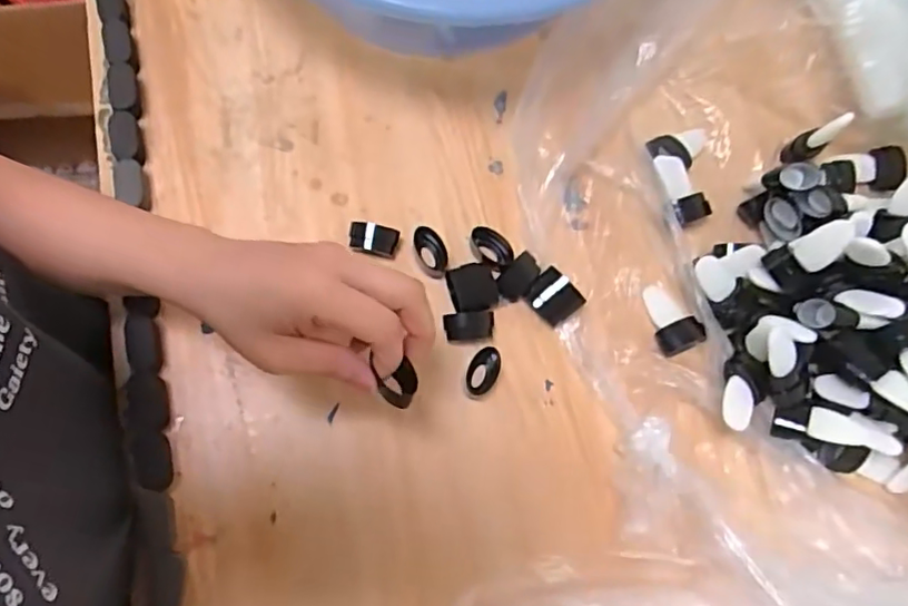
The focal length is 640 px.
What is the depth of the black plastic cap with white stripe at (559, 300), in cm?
42.2
